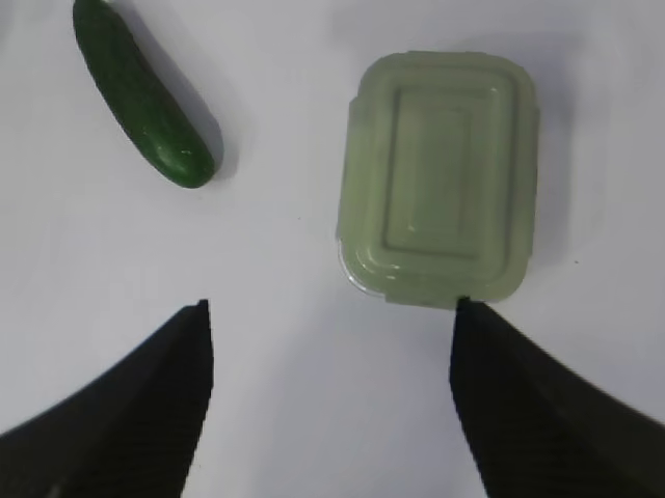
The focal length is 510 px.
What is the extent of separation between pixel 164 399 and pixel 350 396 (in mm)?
253

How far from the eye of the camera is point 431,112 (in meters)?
0.285

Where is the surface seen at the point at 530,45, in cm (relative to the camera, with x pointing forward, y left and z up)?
(34.5, -13.1, 12.5)

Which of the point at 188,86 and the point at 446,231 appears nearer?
the point at 446,231

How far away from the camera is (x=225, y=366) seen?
343 mm

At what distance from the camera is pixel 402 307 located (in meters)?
0.332

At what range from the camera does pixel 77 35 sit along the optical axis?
35.6 centimetres

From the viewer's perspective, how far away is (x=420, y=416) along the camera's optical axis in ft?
1.052

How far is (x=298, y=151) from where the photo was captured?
1.172ft

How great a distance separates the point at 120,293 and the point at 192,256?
2.29 inches

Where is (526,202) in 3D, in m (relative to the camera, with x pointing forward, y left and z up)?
(0.273, -0.102, 0.015)

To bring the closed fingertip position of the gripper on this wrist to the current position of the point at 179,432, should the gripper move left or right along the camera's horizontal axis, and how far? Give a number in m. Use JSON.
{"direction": "left", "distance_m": 0.029}

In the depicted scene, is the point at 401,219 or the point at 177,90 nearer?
the point at 401,219

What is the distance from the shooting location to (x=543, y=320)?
31.8 centimetres

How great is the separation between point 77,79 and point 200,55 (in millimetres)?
97

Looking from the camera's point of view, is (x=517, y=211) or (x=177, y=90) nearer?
(x=517, y=211)

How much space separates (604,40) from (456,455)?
11.17 inches

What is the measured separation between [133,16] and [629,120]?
1.177 feet

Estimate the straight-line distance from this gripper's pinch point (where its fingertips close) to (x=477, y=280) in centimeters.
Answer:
16.7

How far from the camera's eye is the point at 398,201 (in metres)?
0.281

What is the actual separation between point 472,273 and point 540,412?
19.8cm

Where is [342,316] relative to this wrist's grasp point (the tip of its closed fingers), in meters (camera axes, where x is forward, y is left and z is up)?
(0.215, -0.006, -0.032)

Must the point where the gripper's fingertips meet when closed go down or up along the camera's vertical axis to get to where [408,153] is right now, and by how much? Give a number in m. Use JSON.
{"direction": "up", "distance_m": 0.069}

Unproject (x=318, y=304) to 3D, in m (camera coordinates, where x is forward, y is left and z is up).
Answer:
(0.340, 0.011, -0.050)

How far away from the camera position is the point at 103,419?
0.074m
